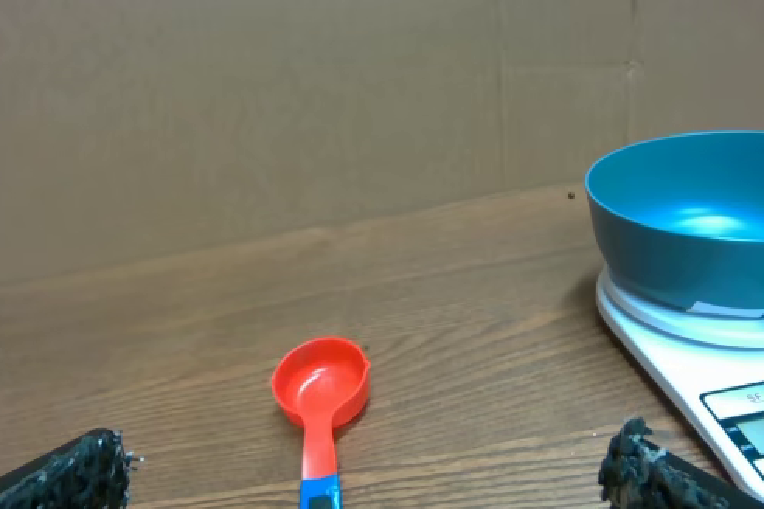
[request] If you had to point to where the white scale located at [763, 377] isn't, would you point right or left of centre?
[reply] left
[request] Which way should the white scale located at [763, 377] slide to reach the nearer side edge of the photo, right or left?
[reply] right
